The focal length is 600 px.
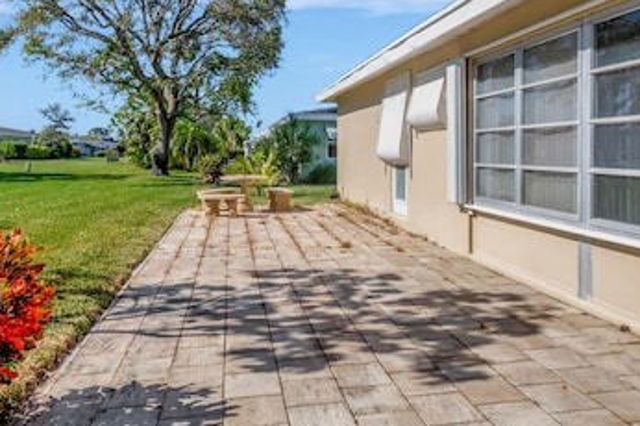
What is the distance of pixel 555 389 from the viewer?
11.5 feet

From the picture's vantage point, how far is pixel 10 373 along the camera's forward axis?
292cm

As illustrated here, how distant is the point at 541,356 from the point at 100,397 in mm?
2730

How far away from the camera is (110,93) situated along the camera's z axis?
25.9 meters

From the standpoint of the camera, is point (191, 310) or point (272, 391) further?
point (191, 310)

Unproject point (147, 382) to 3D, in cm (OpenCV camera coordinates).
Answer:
(-103, 99, 372)

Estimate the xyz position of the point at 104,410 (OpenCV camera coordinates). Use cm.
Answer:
(-114, 103, 333)

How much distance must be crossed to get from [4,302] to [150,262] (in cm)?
466

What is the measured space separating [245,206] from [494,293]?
7.91 meters

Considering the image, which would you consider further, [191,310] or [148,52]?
[148,52]

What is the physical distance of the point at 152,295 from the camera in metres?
5.86

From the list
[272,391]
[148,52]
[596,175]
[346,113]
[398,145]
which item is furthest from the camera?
[148,52]

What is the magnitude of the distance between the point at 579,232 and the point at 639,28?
1670 millimetres

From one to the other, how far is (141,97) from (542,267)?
23.9m

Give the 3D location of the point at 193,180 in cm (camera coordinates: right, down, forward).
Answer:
(-491, -131, 2343)

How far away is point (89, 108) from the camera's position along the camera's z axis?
88.9 ft

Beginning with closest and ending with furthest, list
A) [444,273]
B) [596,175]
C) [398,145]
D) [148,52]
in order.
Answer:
[596,175] < [444,273] < [398,145] < [148,52]

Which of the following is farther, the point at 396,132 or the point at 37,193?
the point at 37,193

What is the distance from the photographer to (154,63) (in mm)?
23935

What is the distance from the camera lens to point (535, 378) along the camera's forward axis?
3.68 m

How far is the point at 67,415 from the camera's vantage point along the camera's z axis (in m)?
3.27

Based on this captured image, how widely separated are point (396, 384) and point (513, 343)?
1141mm

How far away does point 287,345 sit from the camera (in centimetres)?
438
